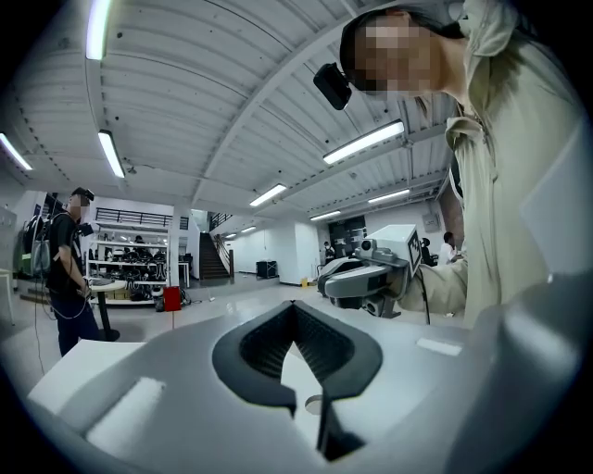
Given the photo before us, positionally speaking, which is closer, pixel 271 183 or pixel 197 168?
pixel 197 168

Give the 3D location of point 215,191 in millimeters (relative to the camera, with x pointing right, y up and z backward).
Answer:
(-2191, 1146, -3423)

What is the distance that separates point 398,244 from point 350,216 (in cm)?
547.2

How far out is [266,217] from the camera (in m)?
5.23

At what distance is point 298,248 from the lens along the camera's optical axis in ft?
16.52

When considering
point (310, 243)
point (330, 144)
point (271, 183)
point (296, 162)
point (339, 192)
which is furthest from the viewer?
point (310, 243)

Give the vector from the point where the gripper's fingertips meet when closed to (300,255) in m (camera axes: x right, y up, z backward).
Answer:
(0.168, -0.784, -4.930)

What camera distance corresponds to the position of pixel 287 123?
1.75 metres

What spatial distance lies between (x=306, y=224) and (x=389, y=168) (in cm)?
340.9

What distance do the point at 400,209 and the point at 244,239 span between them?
6.89m

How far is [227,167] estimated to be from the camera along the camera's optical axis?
2537 millimetres

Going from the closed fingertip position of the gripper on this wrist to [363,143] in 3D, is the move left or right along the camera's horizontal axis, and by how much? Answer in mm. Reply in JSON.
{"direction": "right", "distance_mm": 989}

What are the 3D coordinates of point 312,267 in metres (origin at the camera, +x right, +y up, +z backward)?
(0.659, -1.332, -5.336)

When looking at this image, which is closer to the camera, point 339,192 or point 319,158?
point 319,158

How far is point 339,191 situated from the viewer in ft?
13.46

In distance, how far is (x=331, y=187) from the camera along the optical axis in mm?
3852

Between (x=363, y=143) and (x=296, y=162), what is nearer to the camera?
(x=363, y=143)

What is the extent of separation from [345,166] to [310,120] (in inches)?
52.42

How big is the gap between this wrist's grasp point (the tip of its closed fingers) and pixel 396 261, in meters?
0.13

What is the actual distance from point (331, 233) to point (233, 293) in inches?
169.23

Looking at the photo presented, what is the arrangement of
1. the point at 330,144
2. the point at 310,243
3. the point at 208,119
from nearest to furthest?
1. the point at 208,119
2. the point at 330,144
3. the point at 310,243

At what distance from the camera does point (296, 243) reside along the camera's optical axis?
4995 millimetres

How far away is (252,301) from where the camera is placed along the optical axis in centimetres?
341.4

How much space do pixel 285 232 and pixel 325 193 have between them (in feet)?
6.80

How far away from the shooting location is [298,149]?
232.8 cm

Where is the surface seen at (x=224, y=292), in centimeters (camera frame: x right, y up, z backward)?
(-229.8, -191.5, -403.7)

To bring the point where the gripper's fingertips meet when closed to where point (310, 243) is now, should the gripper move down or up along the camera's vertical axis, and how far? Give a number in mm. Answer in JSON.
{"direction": "down", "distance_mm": 372}
